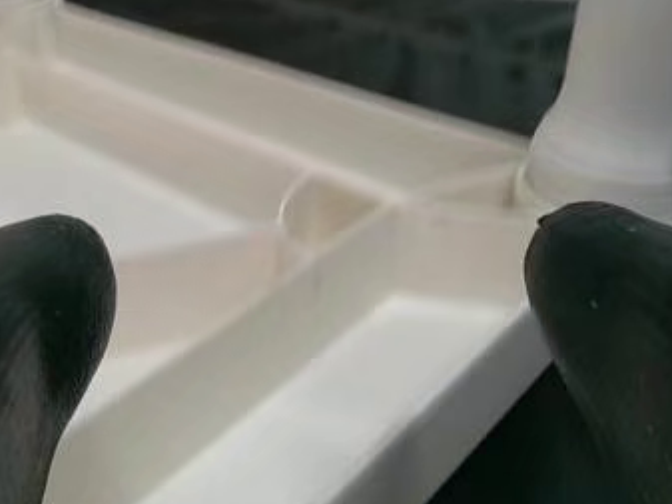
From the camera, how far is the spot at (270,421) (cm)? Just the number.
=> 19.2
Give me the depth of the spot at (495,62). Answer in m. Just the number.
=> 0.412
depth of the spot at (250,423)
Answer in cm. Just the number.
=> 19.1
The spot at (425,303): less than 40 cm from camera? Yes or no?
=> Yes
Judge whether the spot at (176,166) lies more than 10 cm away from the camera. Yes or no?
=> Yes
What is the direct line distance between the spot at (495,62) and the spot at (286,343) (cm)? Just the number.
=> 25.7
